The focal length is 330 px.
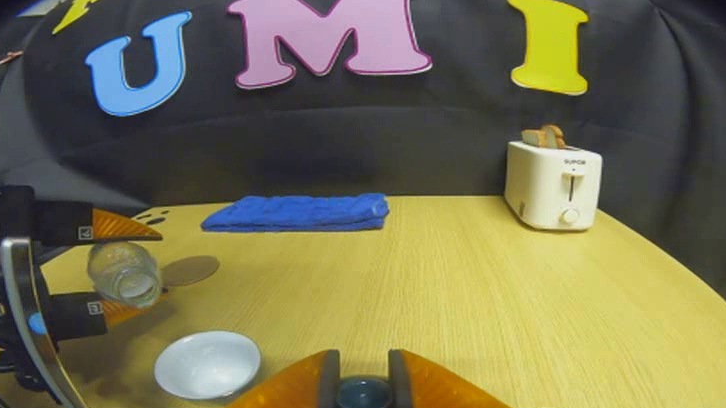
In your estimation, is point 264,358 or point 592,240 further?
point 592,240

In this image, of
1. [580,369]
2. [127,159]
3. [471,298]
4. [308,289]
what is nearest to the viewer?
[580,369]

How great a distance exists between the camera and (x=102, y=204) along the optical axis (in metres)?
0.72

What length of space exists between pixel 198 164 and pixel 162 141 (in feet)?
0.40

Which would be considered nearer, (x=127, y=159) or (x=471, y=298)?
(x=471, y=298)

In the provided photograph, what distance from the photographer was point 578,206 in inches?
18.27

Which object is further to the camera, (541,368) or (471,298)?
(471,298)

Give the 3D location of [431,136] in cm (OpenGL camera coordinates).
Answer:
(14.5, 16.5, -65.6)

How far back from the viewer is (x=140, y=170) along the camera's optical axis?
70.1 cm

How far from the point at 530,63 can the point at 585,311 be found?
55.4 cm

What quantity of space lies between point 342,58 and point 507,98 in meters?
0.35

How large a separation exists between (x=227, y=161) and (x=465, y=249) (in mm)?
561

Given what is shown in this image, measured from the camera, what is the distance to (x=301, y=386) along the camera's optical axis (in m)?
0.10

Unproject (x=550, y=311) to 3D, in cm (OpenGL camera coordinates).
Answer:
(21.2, -13.0, -29.3)

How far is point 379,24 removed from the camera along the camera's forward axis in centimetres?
55.4

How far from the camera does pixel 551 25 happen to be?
48.9 centimetres

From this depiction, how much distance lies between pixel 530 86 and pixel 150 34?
873 millimetres

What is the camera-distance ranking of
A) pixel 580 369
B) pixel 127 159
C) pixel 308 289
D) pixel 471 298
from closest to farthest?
pixel 580 369, pixel 471 298, pixel 308 289, pixel 127 159

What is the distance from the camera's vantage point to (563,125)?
598mm

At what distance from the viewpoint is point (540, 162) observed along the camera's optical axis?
46.3cm

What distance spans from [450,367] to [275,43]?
0.69m

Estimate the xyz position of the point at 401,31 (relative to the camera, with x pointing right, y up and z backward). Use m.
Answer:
(0.076, 0.400, -0.556)

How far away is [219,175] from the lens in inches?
28.08
